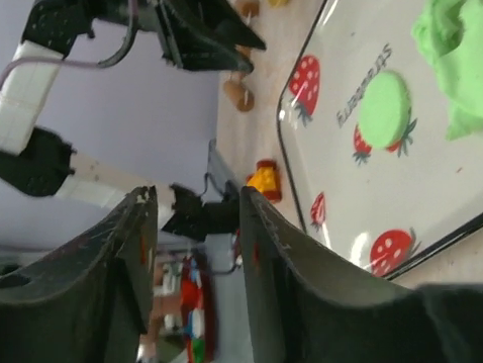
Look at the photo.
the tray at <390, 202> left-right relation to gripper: right
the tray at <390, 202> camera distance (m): 0.363
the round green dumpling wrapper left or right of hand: right
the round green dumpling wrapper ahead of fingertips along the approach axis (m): 0.168
